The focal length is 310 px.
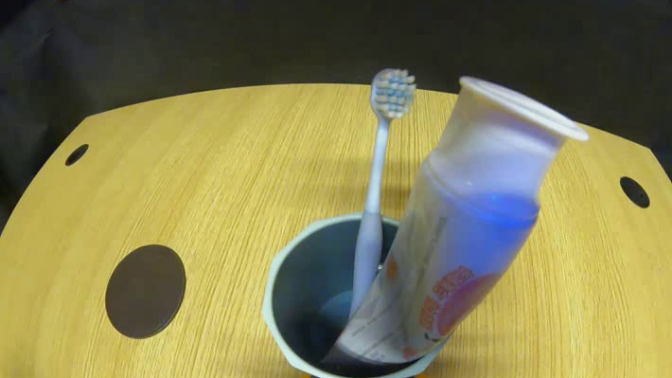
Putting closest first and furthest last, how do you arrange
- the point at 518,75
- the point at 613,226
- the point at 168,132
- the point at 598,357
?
the point at 598,357, the point at 613,226, the point at 518,75, the point at 168,132

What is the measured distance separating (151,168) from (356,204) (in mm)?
251

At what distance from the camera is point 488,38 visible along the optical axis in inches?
10.71

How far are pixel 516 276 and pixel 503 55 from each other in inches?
11.05

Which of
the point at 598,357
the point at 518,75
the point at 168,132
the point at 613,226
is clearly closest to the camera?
the point at 598,357

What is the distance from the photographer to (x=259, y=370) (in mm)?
162

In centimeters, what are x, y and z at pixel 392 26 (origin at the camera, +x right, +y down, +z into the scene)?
(5.7, -21.7, 29.7)

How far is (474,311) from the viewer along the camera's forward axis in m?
0.18

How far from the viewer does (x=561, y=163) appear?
0.920ft

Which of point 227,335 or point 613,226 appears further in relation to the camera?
point 613,226

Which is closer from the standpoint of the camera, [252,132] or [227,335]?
[227,335]

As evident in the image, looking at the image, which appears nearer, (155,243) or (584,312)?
(584,312)

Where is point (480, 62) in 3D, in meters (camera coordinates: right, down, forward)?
(0.165, -0.184, 0.307)

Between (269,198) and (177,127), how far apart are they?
0.722 ft

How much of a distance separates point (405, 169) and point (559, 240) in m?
0.16

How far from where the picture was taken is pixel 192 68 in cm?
39.7

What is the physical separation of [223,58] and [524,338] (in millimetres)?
497

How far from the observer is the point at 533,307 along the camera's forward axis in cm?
17.6

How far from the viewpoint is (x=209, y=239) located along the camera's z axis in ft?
0.79

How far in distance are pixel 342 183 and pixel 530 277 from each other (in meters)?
0.19

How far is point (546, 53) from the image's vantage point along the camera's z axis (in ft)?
0.84

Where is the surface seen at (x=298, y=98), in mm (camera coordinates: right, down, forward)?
(-49, -137, 380)

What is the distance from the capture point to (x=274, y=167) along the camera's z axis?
29.2 centimetres
